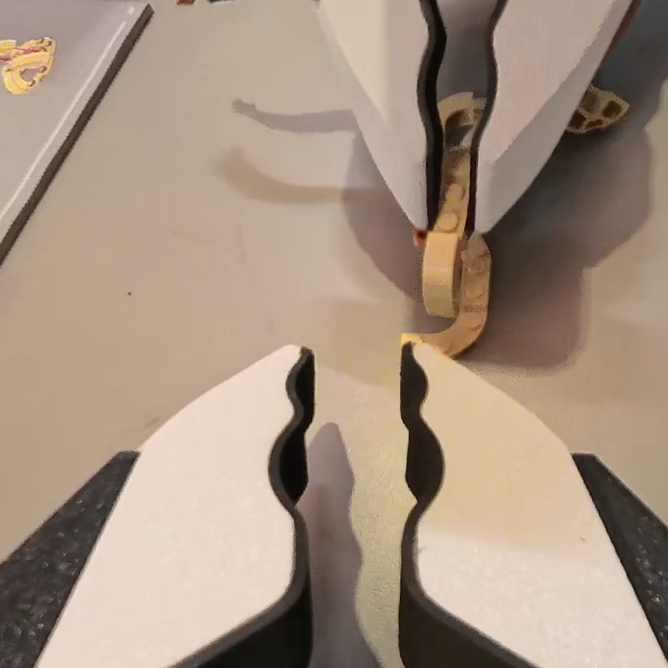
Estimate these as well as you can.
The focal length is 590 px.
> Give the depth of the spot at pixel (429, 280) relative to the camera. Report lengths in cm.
It's about 15.2 centimetres away.
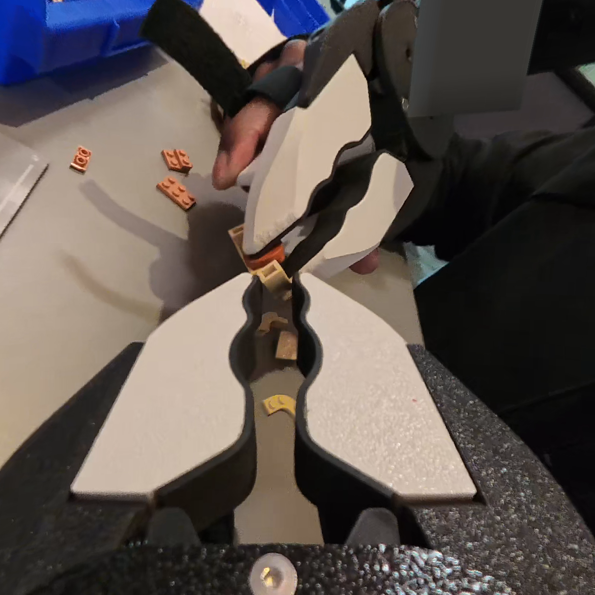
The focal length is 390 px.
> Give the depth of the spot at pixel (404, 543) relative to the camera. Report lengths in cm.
It's about 6.1 centimetres away.
